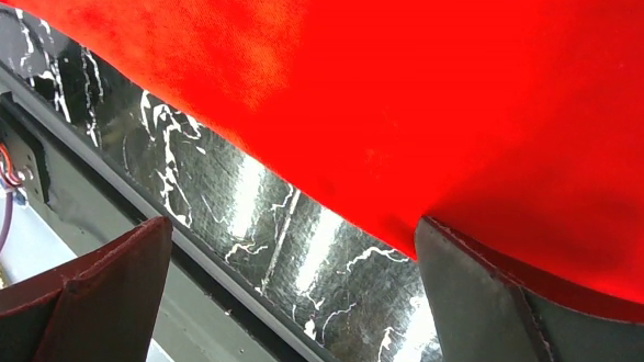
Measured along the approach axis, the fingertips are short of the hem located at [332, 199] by 0.017 m.
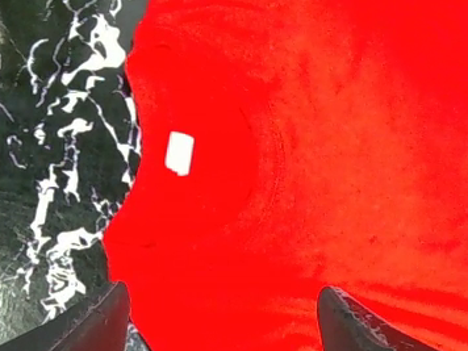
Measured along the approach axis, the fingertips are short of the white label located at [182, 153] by 0.198 m.
